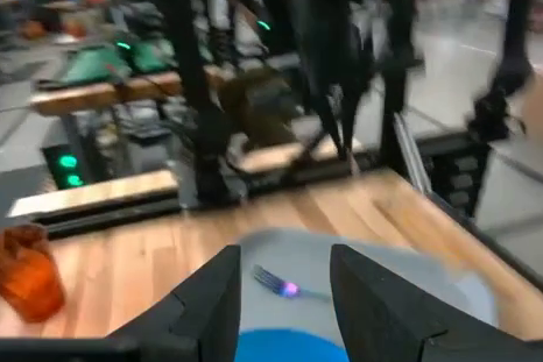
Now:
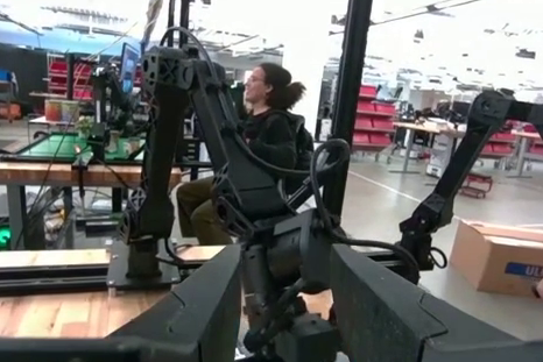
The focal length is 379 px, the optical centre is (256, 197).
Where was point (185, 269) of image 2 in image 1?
[249, 181]
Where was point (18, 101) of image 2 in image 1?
[37, 18]
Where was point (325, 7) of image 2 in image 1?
out of view
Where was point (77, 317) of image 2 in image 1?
[163, 242]
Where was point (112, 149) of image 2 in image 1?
[142, 56]
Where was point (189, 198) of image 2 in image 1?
[228, 97]
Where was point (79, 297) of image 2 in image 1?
[159, 222]
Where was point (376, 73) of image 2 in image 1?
out of view
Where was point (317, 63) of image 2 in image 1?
out of view
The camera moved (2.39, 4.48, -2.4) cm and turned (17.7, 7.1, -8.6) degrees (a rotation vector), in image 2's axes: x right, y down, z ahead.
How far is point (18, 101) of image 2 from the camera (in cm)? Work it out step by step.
In image 1: (37, 18)
Lens distortion: small
With the camera's turn undone = (37, 18) rotated by (-17.7, -7.1, 8.6) degrees = (18, 106)
Parallax in y = 106 - 101 = 5 px, too small to triangulate
Estimated depth ≈ 519.8 cm
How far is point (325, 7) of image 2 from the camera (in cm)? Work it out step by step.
In image 1: out of view, so can't triangulate
Estimated depth ≈ 466.0 cm
